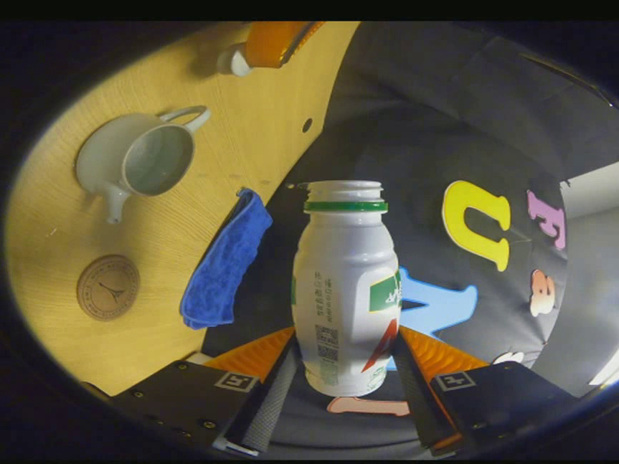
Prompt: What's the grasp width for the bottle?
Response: 5.1 centimetres

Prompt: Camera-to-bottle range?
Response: 9.6 centimetres

